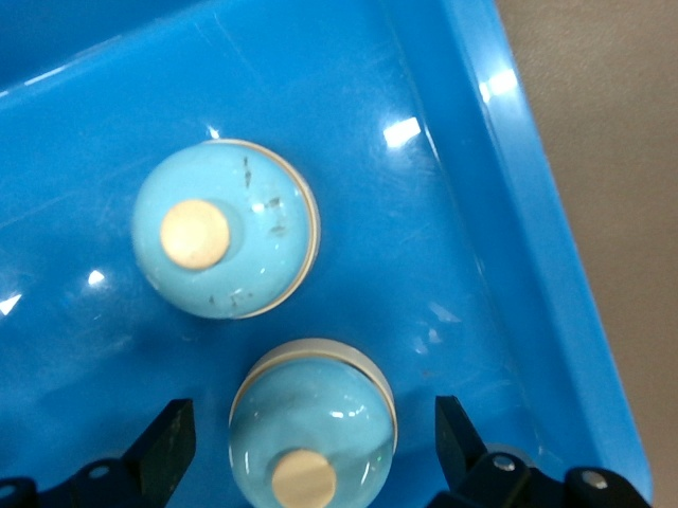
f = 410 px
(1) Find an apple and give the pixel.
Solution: Apple not found
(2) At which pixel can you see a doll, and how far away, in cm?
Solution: Not in view
